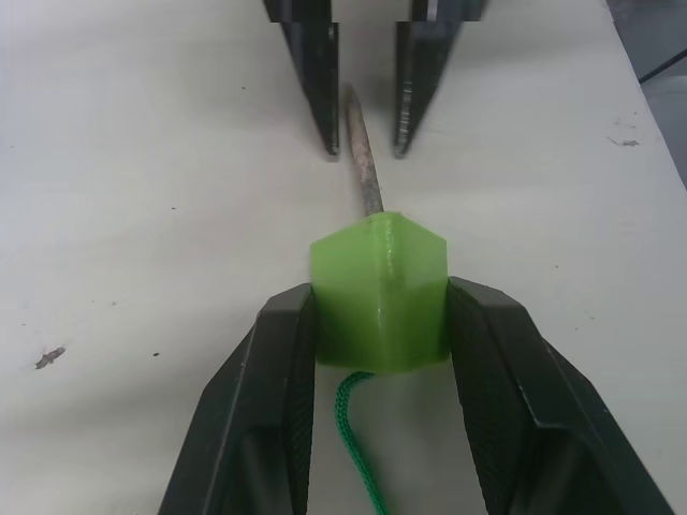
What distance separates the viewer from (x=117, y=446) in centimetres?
9.3

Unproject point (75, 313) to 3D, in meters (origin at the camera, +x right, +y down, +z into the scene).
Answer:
(-0.066, 0.014, 0.103)

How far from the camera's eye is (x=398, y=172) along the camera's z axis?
112 millimetres

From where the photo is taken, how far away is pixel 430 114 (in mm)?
117

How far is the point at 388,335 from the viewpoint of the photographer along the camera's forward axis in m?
0.079

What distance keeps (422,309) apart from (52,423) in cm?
8.7

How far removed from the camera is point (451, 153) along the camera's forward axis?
0.373ft

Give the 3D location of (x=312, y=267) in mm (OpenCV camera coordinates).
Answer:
(-7, 3, 98)

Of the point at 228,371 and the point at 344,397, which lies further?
the point at 344,397

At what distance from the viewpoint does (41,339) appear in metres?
0.101

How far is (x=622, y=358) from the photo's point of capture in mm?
97

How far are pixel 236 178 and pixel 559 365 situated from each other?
3.41 inches

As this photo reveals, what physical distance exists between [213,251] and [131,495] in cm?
5.7

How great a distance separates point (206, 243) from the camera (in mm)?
107

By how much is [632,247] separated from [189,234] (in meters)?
0.112

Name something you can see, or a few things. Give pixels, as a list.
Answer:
- braided green cord lace (350, 439)

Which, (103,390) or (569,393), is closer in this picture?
(569,393)

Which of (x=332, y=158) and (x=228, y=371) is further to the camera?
(x=332, y=158)
